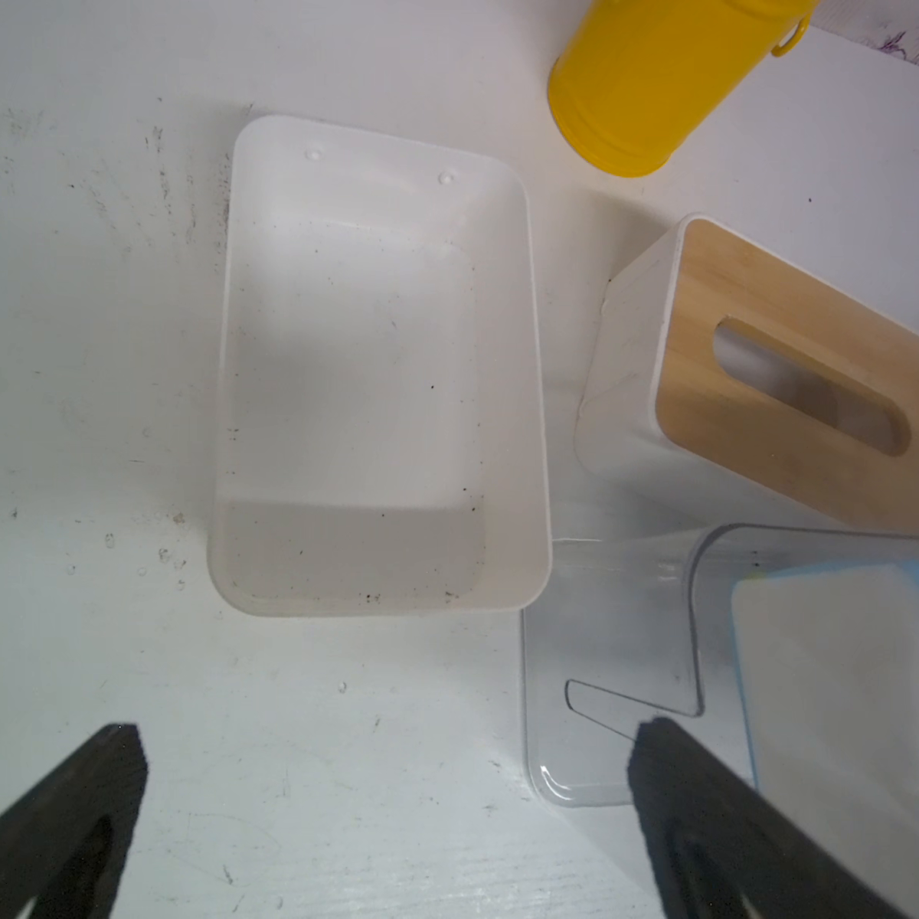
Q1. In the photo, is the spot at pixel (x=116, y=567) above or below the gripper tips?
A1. above

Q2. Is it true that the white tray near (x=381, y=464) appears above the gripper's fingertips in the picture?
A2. yes

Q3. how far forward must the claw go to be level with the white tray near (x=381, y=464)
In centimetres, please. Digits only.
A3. 15.5

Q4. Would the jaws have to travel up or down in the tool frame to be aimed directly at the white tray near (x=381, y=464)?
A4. down

